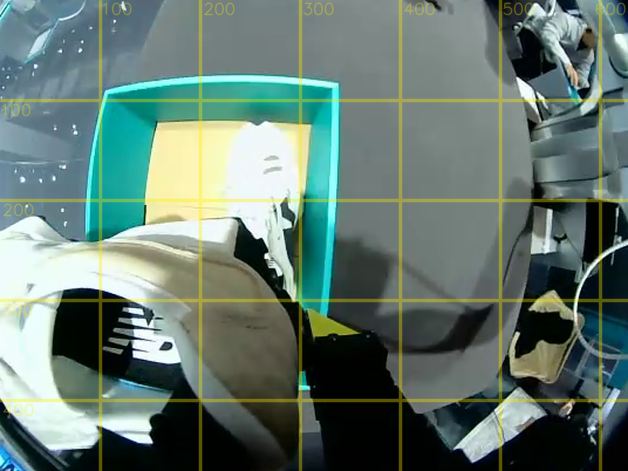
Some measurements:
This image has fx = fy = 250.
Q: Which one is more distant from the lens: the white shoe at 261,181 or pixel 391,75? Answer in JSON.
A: {"value": "pixel 391,75"}
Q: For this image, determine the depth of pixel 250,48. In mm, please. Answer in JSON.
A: {"value_mm": 341}
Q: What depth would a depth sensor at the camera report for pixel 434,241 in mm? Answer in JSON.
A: {"value_mm": 428}
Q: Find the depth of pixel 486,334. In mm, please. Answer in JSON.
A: {"value_mm": 485}
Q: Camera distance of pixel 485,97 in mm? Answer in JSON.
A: {"value_mm": 425}
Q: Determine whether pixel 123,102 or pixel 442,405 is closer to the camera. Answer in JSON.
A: {"value": "pixel 123,102"}
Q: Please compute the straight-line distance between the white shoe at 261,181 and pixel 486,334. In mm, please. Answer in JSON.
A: {"value_mm": 634}
